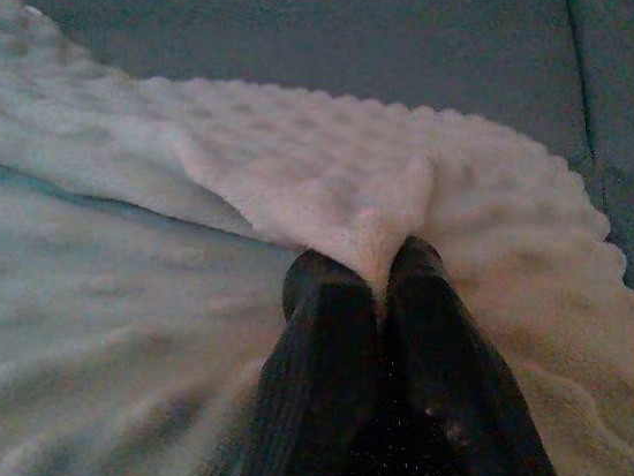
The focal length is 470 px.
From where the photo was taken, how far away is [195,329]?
0.303 ft

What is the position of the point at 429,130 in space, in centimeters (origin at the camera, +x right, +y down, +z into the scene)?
(4.5, -4.3, 18.6)

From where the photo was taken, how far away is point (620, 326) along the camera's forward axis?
0.102m

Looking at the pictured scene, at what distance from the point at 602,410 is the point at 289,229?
69 mm

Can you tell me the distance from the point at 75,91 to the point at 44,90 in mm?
14

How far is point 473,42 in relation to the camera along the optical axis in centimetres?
34.7

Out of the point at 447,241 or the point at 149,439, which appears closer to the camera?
the point at 149,439

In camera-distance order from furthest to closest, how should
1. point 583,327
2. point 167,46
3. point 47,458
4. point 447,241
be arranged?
1. point 167,46
2. point 447,241
3. point 583,327
4. point 47,458

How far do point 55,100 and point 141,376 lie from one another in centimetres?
9.4

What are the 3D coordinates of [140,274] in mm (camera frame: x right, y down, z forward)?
(-37, 8, 100)

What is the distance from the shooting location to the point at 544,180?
140 millimetres

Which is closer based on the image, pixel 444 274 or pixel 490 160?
pixel 444 274

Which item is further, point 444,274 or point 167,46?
point 167,46

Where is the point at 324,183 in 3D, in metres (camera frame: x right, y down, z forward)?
(0.002, -0.012, 0.105)

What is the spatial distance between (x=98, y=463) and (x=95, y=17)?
367 millimetres

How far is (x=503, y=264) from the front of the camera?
0.374 ft

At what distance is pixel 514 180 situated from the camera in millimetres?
135

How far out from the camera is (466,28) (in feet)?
1.163

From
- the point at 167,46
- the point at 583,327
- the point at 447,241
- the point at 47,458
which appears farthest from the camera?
the point at 167,46

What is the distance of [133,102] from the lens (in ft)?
0.530

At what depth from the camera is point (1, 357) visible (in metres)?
0.083

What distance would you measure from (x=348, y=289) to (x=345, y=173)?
58mm

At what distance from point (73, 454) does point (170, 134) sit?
0.228 feet
